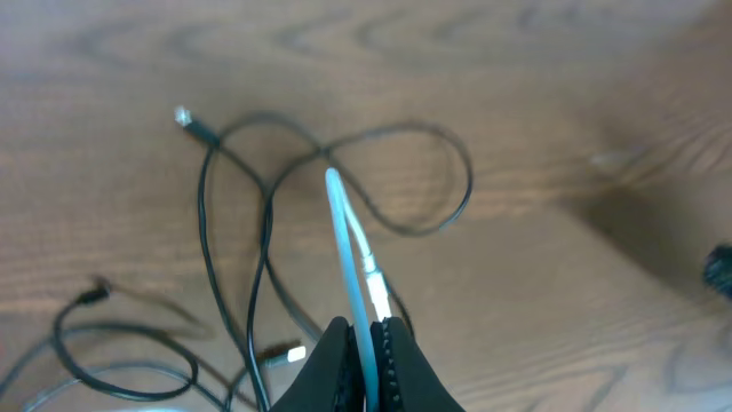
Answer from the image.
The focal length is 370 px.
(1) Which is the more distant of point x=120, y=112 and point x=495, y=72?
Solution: Point x=495, y=72
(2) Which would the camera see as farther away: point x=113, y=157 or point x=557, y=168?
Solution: Point x=557, y=168
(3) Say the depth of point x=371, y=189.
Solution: Roughly 37.9 cm
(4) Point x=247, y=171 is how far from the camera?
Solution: Roughly 35.5 cm
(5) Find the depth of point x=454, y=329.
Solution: Roughly 35.2 cm
